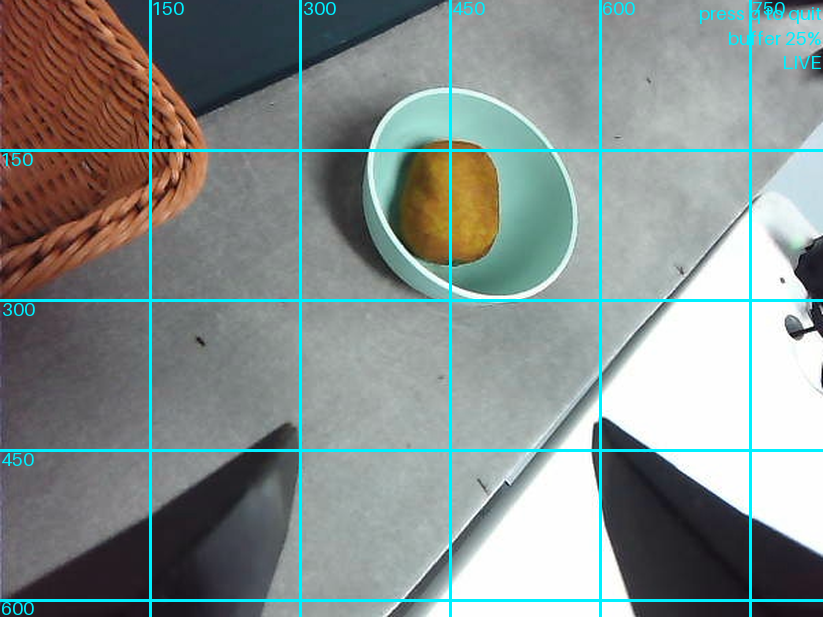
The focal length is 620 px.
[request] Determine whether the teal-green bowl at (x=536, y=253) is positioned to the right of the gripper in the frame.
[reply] Yes
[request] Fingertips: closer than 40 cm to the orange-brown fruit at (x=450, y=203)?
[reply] Yes
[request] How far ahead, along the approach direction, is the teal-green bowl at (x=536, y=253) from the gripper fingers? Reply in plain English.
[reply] The teal-green bowl at (x=536, y=253): 22.3 cm.
